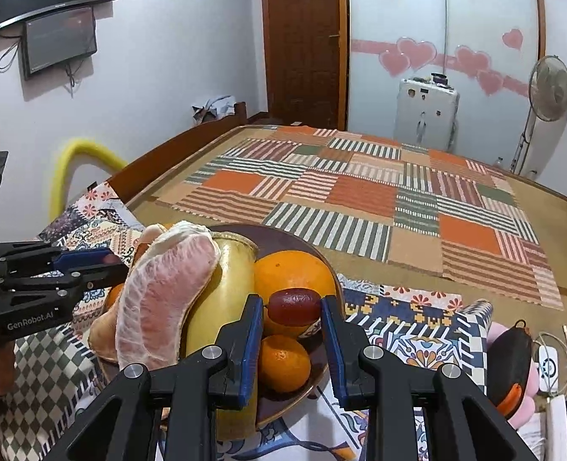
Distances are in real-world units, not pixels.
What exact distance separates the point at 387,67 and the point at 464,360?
1918mm

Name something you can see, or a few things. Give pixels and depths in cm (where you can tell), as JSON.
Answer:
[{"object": "plate", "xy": [322, 352]}, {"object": "yellow tube", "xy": [81, 146], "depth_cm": 93.9}]

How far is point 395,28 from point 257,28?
1.473 meters

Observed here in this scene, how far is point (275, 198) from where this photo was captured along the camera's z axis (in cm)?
68.6

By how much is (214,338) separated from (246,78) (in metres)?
2.664

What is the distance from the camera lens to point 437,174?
78.7cm

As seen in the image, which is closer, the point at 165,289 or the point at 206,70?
the point at 165,289

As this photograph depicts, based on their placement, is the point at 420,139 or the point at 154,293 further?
the point at 420,139

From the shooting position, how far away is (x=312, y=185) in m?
0.730

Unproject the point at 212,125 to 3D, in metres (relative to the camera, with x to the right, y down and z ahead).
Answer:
(-0.312, -0.464, 1.055)

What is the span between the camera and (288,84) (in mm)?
2371

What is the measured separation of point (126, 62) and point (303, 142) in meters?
1.146

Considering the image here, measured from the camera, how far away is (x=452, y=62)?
3.994 ft

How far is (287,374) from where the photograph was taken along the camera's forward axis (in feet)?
0.389

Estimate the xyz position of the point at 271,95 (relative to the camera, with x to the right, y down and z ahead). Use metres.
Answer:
(-0.131, -1.445, 2.515)

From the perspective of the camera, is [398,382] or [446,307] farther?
[446,307]

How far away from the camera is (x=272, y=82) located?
95.27 inches

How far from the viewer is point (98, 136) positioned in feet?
3.449
